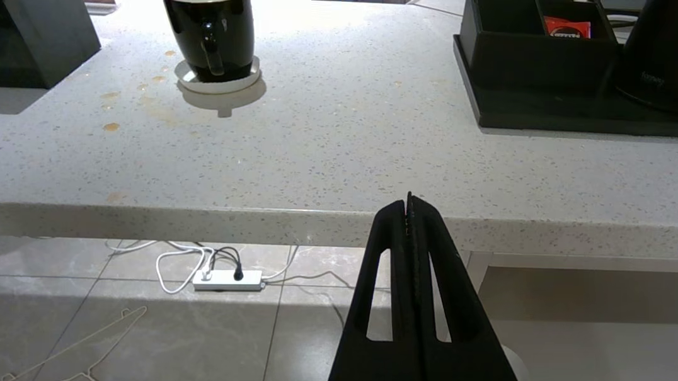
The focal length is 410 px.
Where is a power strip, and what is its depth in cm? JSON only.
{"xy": [222, 282], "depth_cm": 129.9}
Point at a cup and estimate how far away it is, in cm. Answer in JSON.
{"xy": [210, 22], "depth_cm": 40.5}
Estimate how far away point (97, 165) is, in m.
0.35
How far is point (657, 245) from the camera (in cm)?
32.5
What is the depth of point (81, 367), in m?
1.10
